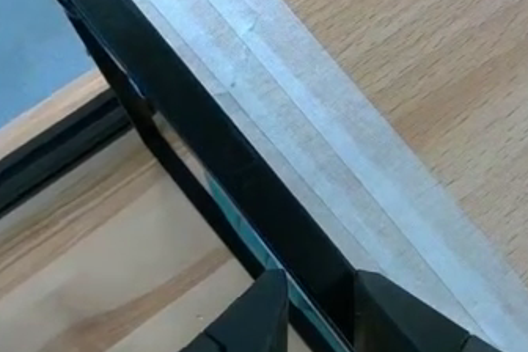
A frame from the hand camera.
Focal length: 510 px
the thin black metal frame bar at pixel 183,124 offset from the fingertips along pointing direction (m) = 0.013
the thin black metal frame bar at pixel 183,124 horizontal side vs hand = left
